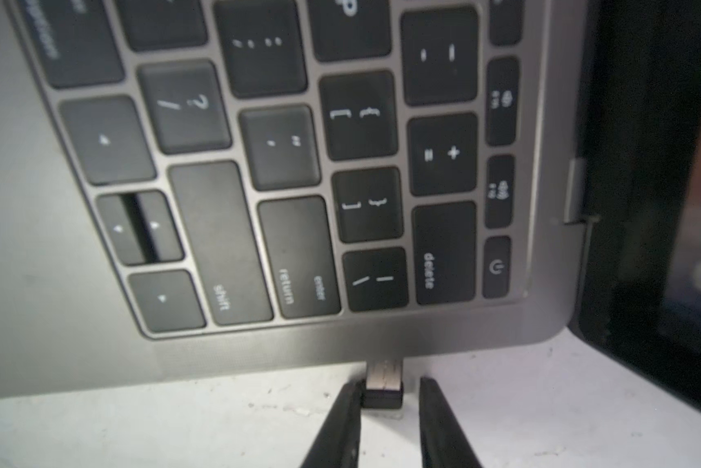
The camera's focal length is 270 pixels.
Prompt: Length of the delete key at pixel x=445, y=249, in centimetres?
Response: 2.8 cm

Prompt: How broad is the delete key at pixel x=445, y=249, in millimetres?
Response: 17 mm

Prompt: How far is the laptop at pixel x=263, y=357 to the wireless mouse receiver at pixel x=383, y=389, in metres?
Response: 0.040 m

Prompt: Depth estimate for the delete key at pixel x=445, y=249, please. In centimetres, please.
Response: 7.5 cm

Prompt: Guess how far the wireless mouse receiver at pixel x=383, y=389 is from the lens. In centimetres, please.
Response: 9.3 cm

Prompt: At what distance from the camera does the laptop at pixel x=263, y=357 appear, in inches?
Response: 3.4 in

